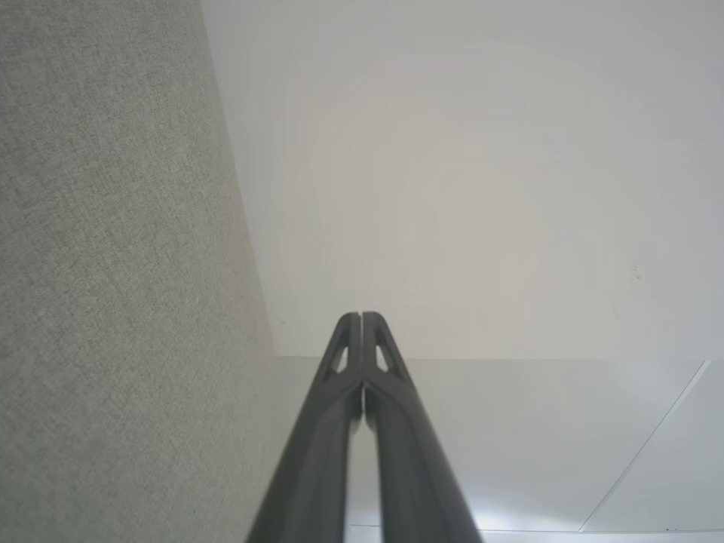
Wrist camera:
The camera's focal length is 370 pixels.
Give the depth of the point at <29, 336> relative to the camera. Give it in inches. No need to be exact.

5 inches

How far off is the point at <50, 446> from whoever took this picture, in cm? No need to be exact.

15 centimetres

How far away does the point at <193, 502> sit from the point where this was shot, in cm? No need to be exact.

27 centimetres

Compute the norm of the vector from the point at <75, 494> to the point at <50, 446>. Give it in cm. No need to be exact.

3 centimetres

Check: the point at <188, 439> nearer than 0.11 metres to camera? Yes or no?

No

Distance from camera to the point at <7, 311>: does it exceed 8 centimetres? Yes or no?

Yes

